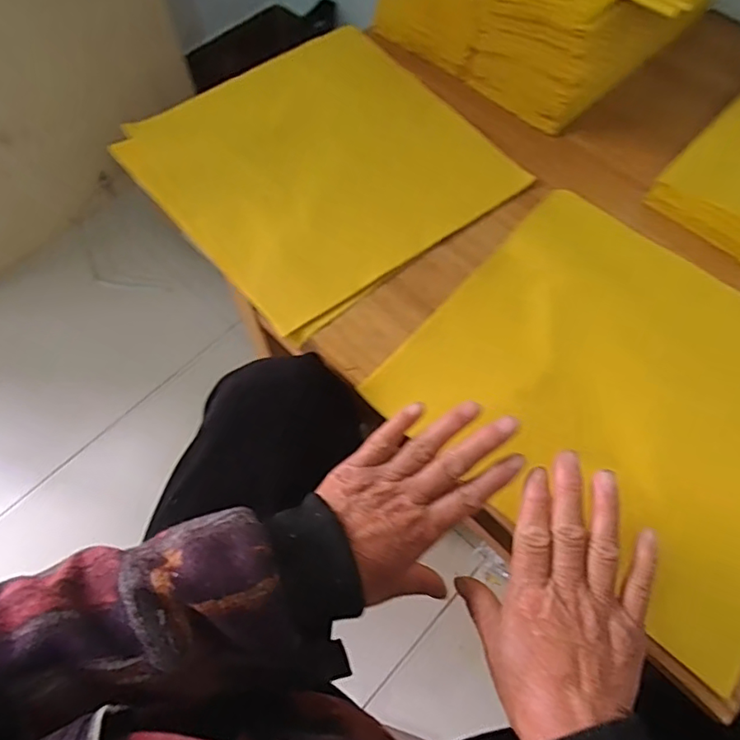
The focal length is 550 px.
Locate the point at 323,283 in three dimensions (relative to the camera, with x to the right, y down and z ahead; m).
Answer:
(-0.042, -0.077, 0.488)

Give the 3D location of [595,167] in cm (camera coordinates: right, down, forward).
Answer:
(23.1, -20.8, 55.9)

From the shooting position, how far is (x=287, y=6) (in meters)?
1.241

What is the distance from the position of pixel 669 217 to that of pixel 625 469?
0.263 metres

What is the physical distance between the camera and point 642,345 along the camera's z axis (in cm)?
44.8

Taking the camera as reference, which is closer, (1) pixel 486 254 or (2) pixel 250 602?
(2) pixel 250 602

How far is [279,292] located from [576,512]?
297mm

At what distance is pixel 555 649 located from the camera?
29.6 centimetres

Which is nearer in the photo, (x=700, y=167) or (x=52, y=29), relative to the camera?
(x=700, y=167)

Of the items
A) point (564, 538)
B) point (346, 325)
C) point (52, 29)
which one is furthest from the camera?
point (52, 29)

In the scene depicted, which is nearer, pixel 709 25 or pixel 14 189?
pixel 709 25

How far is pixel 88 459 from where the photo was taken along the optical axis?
2.972ft

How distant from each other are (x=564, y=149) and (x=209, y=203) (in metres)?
0.368

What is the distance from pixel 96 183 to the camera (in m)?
1.084

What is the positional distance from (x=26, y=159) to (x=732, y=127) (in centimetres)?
106.6

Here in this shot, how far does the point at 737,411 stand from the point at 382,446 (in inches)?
11.40

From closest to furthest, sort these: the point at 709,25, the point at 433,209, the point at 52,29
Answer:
1. the point at 433,209
2. the point at 709,25
3. the point at 52,29

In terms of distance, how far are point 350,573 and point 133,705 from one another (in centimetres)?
12.2

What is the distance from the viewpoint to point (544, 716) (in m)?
0.283

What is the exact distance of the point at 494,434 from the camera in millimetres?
334

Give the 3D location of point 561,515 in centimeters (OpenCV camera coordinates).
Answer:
(11.4, 8.7, 32.6)

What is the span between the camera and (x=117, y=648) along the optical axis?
26.3 centimetres

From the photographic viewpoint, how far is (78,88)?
3.246 feet
